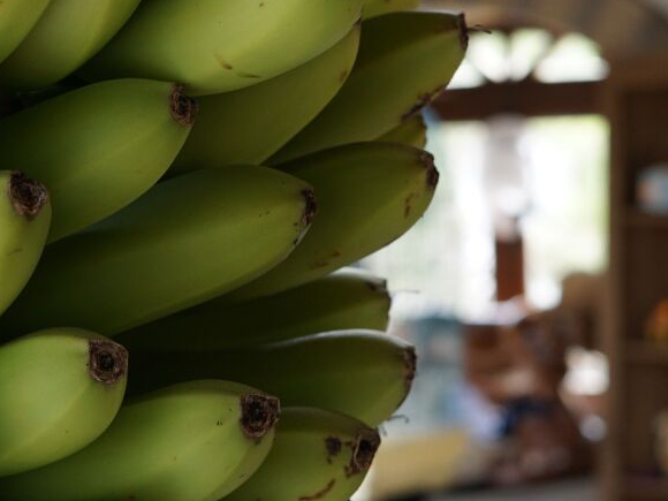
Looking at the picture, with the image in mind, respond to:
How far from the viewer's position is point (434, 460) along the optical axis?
3899mm

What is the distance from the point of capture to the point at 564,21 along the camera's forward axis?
3.94m

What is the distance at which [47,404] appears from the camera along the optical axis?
459 mm

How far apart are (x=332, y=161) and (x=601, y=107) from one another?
3.48 meters

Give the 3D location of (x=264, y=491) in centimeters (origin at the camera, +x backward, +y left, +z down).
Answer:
(-54, 2, 8)

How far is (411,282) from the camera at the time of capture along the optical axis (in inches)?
245

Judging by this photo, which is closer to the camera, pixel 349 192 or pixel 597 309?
pixel 349 192

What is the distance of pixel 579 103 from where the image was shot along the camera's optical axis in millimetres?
4227

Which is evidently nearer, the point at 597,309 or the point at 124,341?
the point at 124,341

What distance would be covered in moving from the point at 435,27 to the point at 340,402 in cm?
14

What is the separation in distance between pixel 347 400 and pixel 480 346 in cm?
412

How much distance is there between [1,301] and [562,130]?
9.52 meters

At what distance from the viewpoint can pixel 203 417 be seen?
48 cm

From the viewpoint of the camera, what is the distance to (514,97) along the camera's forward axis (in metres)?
4.31

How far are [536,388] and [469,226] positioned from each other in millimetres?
2207

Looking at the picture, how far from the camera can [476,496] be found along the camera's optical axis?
3.98 m

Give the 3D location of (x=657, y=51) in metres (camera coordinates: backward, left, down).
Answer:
(-3.79, -0.75, -0.46)

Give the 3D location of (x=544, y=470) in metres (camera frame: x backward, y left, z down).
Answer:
(-4.21, -0.54, 0.56)

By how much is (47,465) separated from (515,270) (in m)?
4.39

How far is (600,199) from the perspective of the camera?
9541 mm
